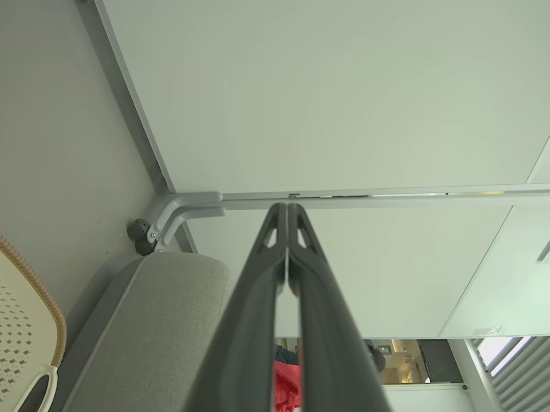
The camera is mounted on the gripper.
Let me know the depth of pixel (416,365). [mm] Close to 4087 millimetres.
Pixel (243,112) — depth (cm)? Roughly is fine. I'd estimate 76 centimetres.
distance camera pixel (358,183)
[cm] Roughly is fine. Approximately 89 centimetres.
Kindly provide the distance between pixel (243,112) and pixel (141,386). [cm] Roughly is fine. Roughly 64 centimetres in a straight line.
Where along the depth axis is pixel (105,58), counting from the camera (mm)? 716 millimetres.
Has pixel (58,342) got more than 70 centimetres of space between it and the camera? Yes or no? No.
